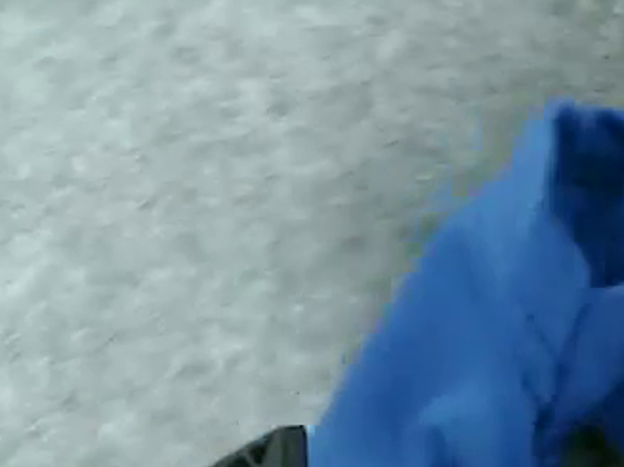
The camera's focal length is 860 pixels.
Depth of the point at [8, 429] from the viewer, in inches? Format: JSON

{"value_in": 8.6}

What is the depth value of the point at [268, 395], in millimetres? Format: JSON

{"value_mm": 203}

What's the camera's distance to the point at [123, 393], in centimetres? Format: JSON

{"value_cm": 21.3}

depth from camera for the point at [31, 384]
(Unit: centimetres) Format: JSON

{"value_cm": 22.0}

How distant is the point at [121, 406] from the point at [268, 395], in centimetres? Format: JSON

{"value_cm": 3.8}

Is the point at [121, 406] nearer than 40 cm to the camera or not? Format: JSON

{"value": true}

